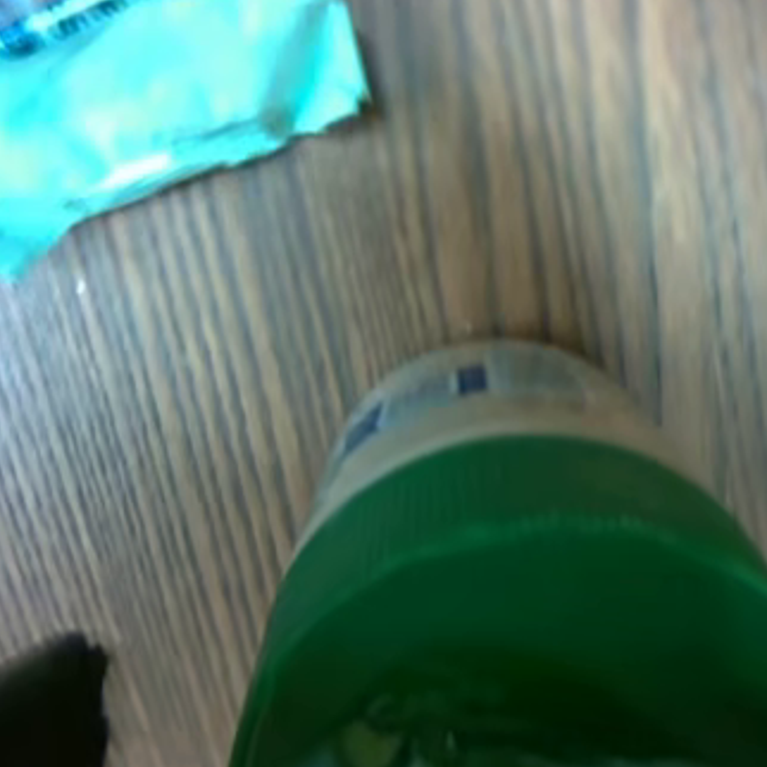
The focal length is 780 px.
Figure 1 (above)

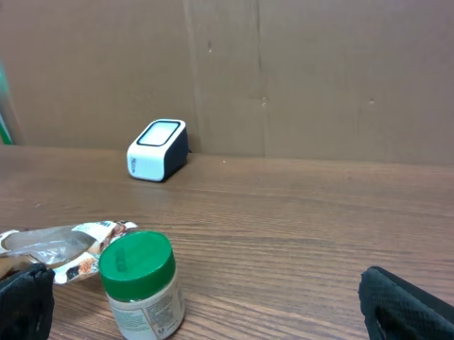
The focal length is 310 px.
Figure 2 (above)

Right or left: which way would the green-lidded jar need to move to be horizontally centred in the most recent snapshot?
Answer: right
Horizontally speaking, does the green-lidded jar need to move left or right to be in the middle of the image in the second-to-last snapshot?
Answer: left
